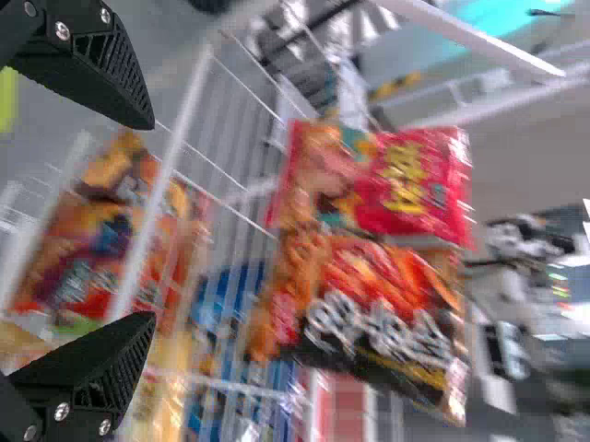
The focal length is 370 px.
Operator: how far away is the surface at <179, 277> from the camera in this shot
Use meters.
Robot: 0.455
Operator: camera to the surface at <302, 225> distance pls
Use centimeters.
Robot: 41.9
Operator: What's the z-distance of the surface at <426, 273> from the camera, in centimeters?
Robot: 36.2
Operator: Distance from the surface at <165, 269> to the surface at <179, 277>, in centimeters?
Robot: 2.0
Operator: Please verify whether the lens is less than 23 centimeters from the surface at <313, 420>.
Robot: No
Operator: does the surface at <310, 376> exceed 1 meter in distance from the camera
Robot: No
